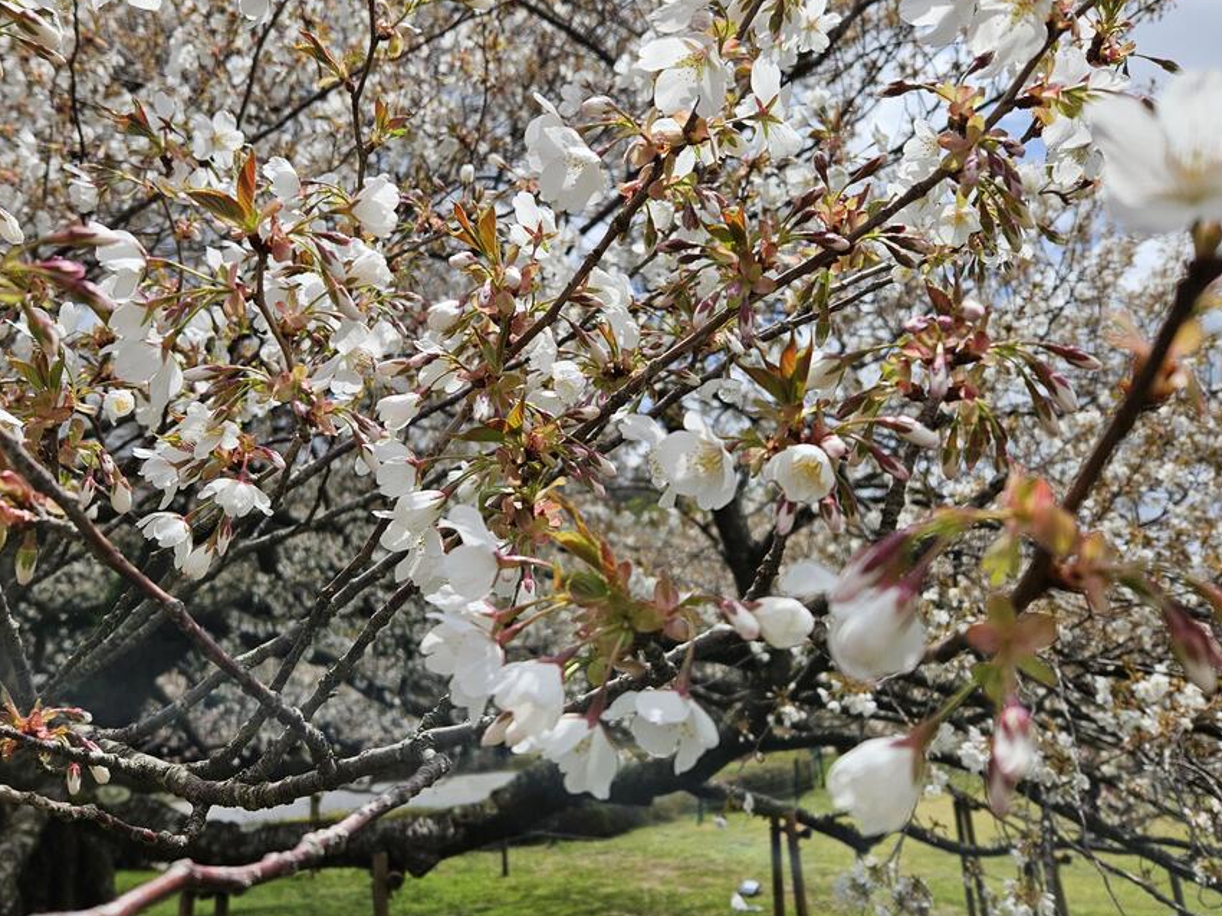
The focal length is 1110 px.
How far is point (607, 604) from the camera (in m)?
0.24
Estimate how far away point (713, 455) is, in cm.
30.0
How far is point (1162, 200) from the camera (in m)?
0.19
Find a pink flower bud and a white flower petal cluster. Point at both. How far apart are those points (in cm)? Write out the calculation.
Pink flower bud: at (1009, 754), depth ≈ 20.5 cm
White flower petal cluster: at (1183, 151), depth ≈ 19.0 cm
Gap in the image plane ≈ 11.1 cm
Depth gap = 20.5 - 19.0 = 1.5 cm
Distance = √(gap in the image plane² + depth gap²) = √(11.1² + 1.5²) = 11.2 cm
